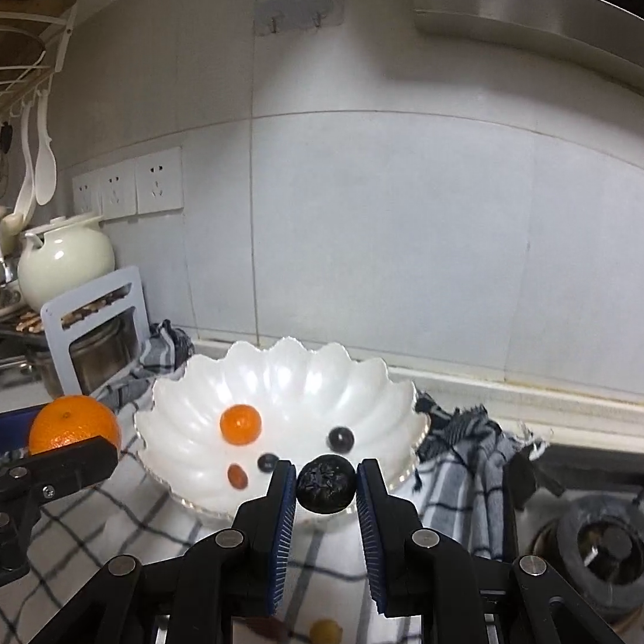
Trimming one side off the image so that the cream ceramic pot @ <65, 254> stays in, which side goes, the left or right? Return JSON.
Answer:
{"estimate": "right"}
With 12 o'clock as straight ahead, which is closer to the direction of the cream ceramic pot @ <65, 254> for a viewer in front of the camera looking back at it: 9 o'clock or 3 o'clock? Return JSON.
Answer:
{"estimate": "3 o'clock"}
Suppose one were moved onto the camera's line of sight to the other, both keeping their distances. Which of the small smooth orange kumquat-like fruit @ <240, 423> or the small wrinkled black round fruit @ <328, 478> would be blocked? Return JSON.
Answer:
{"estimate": "the small smooth orange kumquat-like fruit"}
